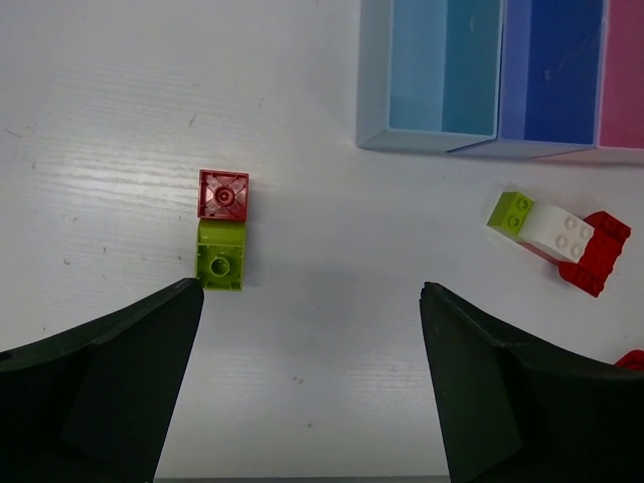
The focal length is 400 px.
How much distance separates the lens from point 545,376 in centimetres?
6.3

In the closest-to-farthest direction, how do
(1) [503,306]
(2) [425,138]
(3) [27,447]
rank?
(3) [27,447], (2) [425,138], (1) [503,306]

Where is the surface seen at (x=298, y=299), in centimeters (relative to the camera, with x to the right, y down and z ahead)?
(-1.8, 4.2, 30.9)

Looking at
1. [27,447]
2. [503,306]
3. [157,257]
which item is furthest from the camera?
[503,306]

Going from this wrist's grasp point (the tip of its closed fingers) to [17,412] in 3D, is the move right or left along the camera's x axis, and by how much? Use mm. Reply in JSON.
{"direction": "left", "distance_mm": 43}

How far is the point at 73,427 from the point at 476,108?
0.908ft

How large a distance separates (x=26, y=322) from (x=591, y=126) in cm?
41.2

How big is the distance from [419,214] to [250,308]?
153mm

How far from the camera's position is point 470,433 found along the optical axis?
9.6cm

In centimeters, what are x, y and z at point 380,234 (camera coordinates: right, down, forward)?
(4.7, -0.8, 31.6)

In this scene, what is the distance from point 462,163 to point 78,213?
0.961 ft

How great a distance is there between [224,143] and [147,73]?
7.0 centimetres

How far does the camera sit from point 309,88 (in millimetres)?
296

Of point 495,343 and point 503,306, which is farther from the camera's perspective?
point 503,306

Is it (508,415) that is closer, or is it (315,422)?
(508,415)

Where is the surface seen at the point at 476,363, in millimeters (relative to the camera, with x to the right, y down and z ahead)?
(36, 28, 91)

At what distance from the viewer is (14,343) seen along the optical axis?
0.898ft

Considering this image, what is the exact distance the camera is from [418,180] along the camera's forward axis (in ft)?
1.044

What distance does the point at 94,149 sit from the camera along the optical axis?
272 mm

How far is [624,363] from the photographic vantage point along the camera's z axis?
370 millimetres

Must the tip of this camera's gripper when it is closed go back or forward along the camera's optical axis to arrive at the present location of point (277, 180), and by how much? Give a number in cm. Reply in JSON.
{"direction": "forward", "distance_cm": 14.8}

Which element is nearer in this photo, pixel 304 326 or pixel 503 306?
pixel 304 326

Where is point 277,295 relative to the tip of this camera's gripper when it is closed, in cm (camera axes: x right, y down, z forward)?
(-2.8, 2.2, 15.6)

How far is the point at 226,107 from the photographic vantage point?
286mm

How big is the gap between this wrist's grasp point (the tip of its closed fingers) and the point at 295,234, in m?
0.157

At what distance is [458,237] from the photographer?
0.329 meters

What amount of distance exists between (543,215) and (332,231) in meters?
0.166
